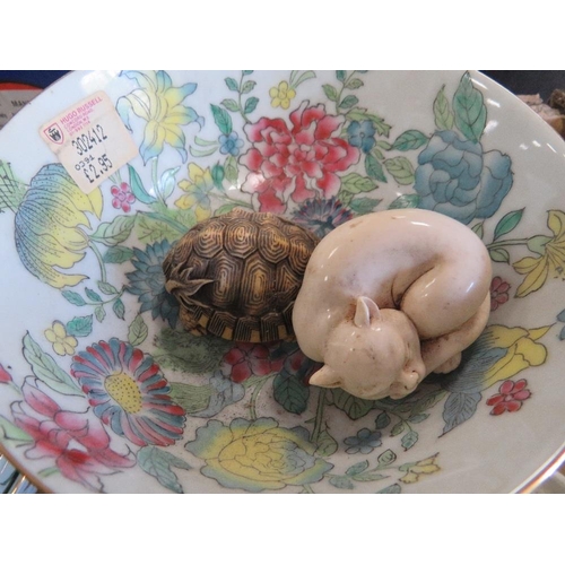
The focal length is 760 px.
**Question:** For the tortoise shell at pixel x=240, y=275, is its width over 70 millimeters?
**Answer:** No.

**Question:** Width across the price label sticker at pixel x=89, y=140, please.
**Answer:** The price label sticker at pixel x=89, y=140: about 28 millimeters.

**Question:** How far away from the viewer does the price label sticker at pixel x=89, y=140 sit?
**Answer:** 258 millimeters, roughly.

